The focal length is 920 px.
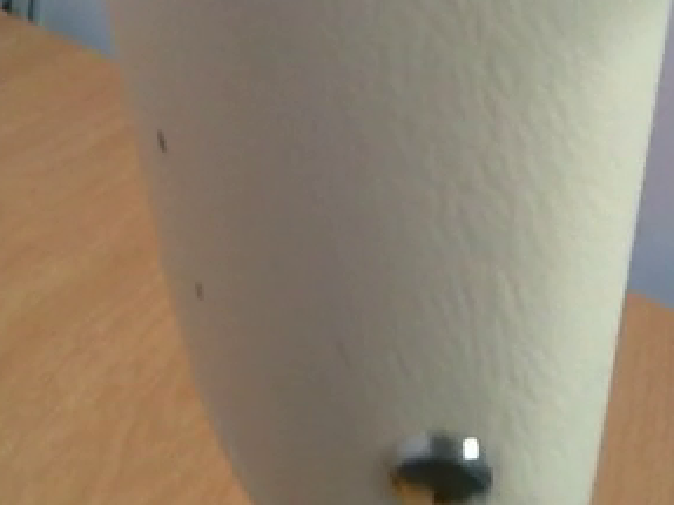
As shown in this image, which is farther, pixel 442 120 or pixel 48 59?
pixel 48 59

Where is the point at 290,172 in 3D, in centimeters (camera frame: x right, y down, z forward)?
(-0.3, -0.5, 6.2)

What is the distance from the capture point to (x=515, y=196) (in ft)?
0.20

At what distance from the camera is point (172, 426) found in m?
0.45

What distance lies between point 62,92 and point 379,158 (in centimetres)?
66.1

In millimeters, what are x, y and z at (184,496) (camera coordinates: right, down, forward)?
(-68, 109, 422)

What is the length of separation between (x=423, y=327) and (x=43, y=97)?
2.133 ft

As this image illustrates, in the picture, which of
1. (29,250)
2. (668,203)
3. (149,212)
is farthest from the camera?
(668,203)

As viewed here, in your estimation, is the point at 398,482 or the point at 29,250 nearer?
the point at 398,482

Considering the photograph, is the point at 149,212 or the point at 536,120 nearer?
the point at 536,120

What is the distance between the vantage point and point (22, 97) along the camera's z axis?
65.9 centimetres

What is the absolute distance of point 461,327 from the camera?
66mm

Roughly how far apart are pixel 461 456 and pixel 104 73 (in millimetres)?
692

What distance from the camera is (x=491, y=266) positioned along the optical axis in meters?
0.06

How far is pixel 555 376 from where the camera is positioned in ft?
0.23

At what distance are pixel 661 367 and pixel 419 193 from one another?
59.0 centimetres

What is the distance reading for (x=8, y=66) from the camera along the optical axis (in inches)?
27.10

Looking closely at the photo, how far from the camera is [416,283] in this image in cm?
6.4

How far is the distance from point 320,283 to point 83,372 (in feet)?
1.38

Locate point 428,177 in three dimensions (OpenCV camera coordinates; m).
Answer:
(0.006, -0.005, 0.060)

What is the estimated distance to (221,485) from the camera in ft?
1.42

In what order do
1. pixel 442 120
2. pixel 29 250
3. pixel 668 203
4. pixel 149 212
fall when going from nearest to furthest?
pixel 442 120, pixel 29 250, pixel 149 212, pixel 668 203

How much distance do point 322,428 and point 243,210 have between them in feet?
0.07
